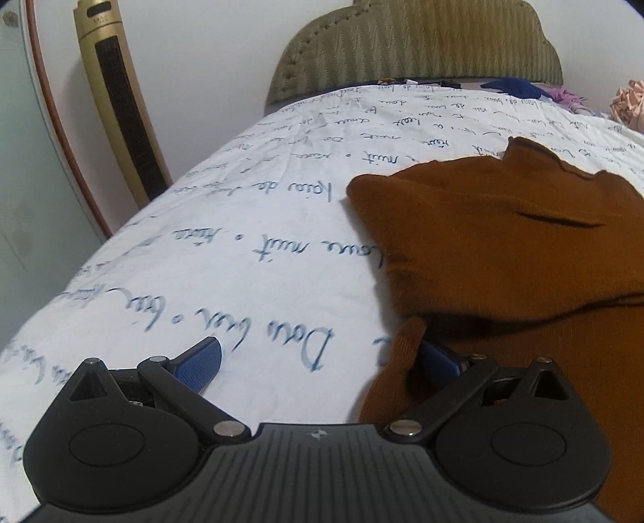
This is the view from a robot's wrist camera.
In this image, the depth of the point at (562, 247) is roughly 16.1 cm.
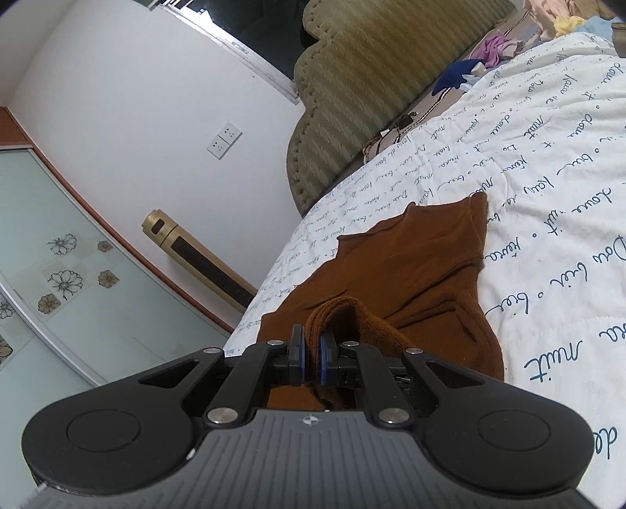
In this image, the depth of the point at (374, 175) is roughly 71.0 cm.
